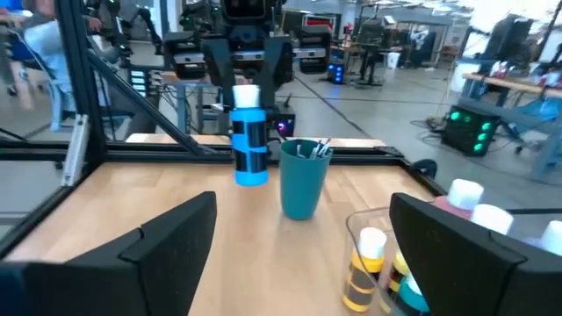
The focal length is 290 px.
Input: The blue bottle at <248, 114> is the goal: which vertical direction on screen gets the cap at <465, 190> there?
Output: up
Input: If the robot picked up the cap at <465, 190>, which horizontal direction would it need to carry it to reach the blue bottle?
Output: left
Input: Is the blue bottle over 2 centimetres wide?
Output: yes
